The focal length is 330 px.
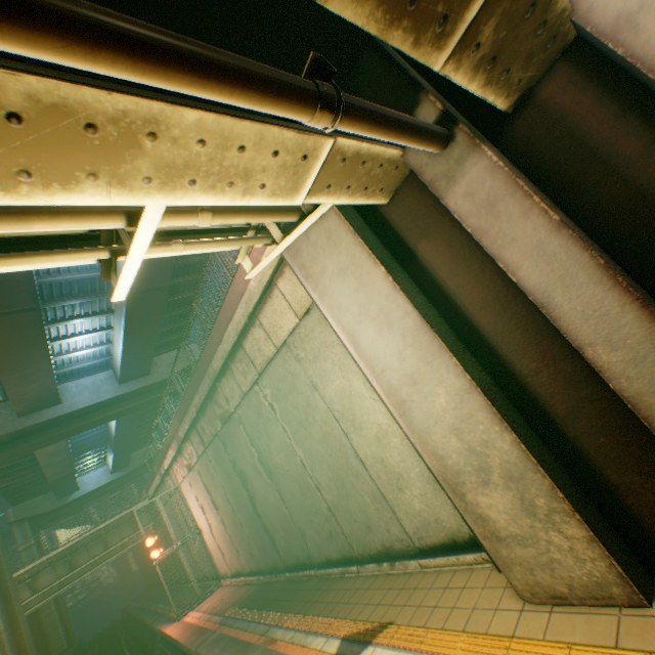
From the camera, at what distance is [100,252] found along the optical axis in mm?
3314

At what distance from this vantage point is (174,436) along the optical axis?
15.7 metres

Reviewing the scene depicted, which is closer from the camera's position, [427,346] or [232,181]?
[232,181]

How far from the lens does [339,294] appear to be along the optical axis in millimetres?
4500

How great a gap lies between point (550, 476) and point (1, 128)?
4.64m

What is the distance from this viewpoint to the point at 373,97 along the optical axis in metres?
3.45

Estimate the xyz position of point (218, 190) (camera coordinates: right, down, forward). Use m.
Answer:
(-0.80, -1.00, 2.40)

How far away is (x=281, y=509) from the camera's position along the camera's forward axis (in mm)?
9250

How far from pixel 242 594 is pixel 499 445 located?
1231cm

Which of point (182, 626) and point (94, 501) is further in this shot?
point (94, 501)

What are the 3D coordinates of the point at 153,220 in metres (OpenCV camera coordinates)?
(-1.39, -0.85, 2.61)

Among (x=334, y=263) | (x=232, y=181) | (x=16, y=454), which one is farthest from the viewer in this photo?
(x=16, y=454)

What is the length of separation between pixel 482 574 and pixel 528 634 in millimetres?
1292

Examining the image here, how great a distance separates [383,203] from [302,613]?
8250 millimetres

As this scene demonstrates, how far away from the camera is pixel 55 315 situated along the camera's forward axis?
1716 centimetres

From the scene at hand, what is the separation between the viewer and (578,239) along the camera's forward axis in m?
2.56

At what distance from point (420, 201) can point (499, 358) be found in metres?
1.98

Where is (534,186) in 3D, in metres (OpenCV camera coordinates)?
(1.87, -1.27, 2.95)

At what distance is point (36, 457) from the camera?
29672 mm

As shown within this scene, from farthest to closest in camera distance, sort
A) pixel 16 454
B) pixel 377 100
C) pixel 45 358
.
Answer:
1. pixel 16 454
2. pixel 45 358
3. pixel 377 100

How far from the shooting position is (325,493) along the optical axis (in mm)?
7473

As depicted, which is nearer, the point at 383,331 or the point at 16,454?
the point at 383,331

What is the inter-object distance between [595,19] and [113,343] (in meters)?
25.0
